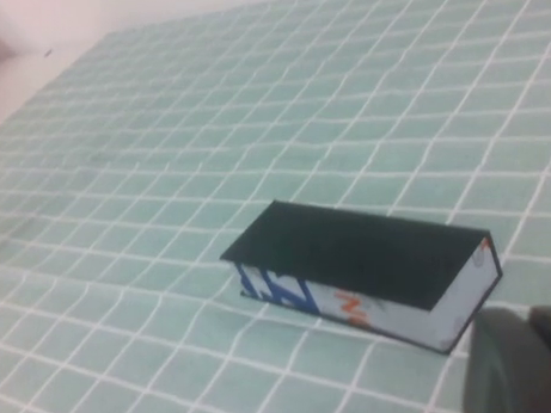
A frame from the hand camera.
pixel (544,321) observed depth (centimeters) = 11
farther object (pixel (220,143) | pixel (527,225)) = pixel (220,143)
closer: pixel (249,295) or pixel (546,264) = pixel (546,264)
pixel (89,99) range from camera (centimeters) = 101
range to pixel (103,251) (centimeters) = 65
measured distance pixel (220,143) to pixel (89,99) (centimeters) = 36
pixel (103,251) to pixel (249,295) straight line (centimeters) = 20
